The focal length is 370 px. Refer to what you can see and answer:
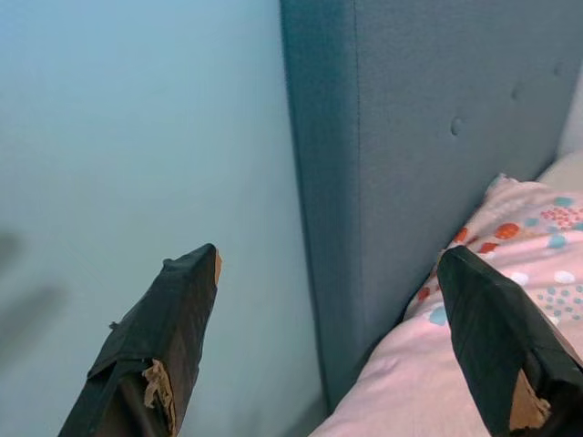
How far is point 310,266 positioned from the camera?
48.7cm

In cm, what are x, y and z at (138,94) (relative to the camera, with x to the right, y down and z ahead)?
(-10.7, -8.3, 25.9)

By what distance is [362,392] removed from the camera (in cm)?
39.9

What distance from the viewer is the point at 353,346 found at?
0.485m

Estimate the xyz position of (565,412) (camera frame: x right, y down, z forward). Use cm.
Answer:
(4.6, 3.3, 6.2)

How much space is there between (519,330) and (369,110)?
0.286m

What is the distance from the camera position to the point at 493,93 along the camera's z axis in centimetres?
53.2

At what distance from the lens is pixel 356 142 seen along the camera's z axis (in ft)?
1.106

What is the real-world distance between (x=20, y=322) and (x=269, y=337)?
287 millimetres

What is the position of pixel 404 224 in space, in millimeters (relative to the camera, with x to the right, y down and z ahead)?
(137, 14, 450)

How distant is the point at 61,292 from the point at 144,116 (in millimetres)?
141

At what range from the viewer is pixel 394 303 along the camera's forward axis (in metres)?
0.505

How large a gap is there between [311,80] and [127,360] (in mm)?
309

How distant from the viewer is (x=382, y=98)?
339 millimetres

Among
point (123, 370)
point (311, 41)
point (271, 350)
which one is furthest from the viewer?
point (271, 350)

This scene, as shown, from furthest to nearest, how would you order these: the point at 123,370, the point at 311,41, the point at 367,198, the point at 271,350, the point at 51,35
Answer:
the point at 271,350 > the point at 367,198 > the point at 311,41 > the point at 51,35 > the point at 123,370

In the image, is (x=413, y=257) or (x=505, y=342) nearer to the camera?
(x=505, y=342)

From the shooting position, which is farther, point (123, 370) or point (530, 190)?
point (530, 190)

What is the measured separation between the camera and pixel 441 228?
54.1 cm

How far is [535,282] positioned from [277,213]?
0.296m

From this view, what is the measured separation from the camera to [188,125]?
296 mm

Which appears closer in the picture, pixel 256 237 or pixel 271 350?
pixel 256 237

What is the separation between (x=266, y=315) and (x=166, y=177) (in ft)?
0.771
